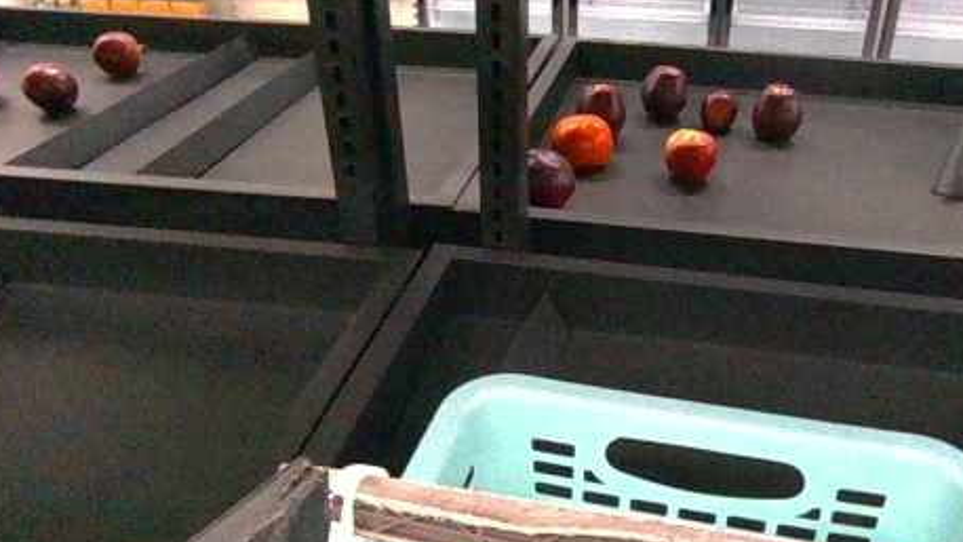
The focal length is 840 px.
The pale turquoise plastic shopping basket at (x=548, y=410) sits 37.4 centimetres from the gripper's fingertips.
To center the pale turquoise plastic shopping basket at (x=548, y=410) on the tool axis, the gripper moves 3.2 centimetres to the left and 21.6 centimetres down.
